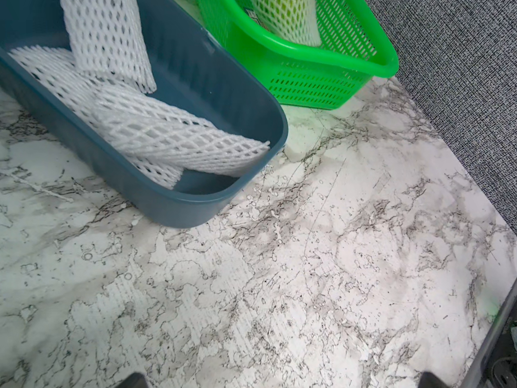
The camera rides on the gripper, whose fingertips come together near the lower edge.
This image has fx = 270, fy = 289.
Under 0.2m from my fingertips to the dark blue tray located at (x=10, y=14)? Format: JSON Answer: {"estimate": false}
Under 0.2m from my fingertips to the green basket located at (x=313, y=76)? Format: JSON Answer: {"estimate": false}
